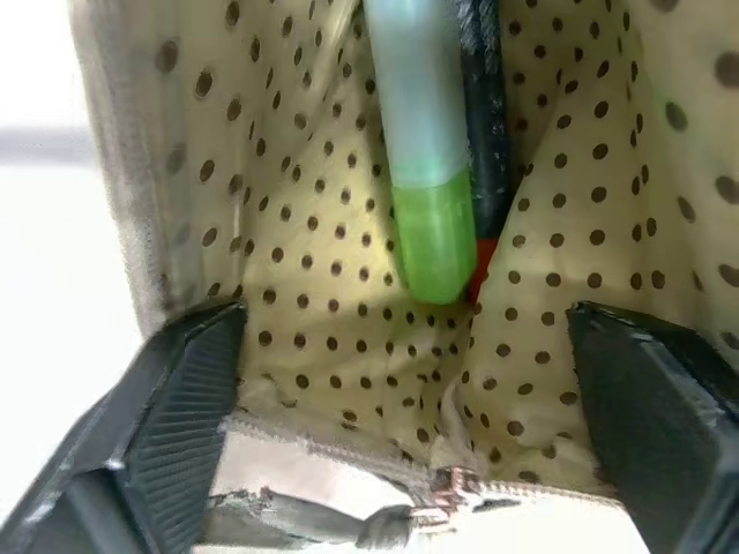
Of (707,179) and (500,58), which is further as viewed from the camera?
(500,58)

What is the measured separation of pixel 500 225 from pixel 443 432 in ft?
0.177

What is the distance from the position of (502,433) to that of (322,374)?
1.66 inches

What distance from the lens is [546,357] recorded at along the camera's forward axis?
0.102m

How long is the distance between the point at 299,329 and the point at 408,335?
1.21 inches

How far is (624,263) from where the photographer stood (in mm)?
96

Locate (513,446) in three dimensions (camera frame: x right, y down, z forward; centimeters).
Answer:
(3.1, 3.5, 9.4)

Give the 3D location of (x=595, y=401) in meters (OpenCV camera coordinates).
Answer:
(0.044, 0.024, 0.087)

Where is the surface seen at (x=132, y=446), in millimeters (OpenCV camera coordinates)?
(-29, 21, 57)

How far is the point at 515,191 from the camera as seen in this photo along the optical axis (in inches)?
4.81

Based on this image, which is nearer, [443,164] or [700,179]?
[700,179]

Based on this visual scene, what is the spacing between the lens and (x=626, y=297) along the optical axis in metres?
0.093

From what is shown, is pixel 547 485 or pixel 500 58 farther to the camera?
pixel 500 58

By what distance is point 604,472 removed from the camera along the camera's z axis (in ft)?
0.275

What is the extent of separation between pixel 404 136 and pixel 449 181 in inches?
0.60

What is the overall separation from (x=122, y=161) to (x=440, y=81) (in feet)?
0.236

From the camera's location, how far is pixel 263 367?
0.100 metres

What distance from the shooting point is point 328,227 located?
0.397ft

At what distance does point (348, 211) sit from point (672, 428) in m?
0.086

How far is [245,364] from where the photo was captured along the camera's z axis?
0.317ft

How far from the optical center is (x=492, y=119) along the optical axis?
0.377ft
